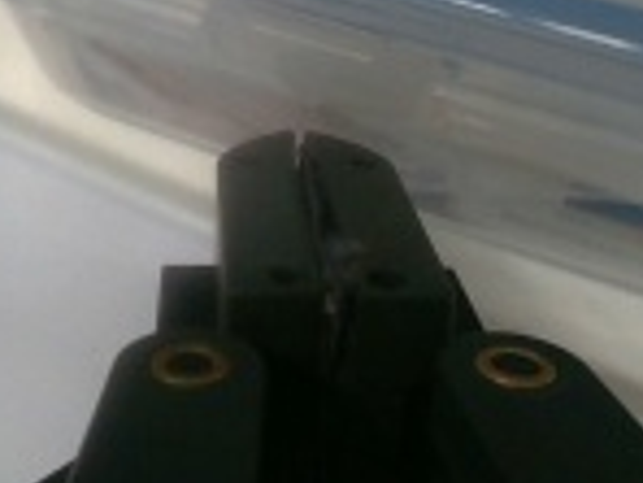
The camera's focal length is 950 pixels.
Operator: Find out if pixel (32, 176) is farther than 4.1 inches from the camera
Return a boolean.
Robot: True
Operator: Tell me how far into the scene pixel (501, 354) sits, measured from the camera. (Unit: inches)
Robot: 2.9 inches
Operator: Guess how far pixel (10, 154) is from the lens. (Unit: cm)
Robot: 15.4 centimeters
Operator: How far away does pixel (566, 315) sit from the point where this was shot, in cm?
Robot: 11.0 centimeters
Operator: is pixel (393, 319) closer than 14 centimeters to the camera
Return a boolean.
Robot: True
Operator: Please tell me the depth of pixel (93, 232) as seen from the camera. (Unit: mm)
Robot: 146 millimeters
